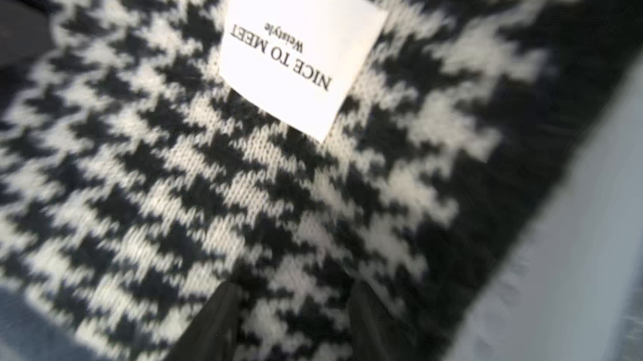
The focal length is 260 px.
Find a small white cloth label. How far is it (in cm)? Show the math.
Pixel: (300, 47)
Opposite edges: (226, 9), (357, 76)
Apparent size = √((357 - 226)² + (76 - 9)²) = 147 px
Physical size ≈ 4.8 cm
Distance from the camera = focal length × physical size / apparent size = 260 × 4.8 / 147 = 8.5 cm
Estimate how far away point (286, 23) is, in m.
0.08
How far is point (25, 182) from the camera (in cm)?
10.1
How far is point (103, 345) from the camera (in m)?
0.10
